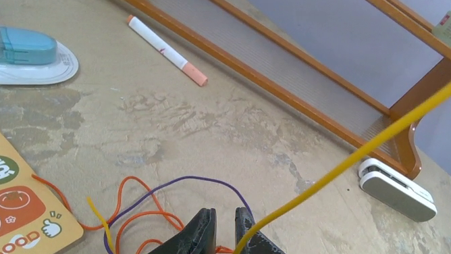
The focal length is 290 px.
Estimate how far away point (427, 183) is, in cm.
46.4
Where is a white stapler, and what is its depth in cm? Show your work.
Position in the image: (383, 182)
Edge pixels: (359, 167), (434, 215)
Apparent size = sqrt((434 - 359)**2 + (215 - 167)**2) = 89 px
Actual size ~ 10.8 cm
Distance = focal length * actual size / apparent size = 290 * 10.8 / 89 = 35.2 cm
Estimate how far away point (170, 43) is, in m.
0.359
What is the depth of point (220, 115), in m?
0.317
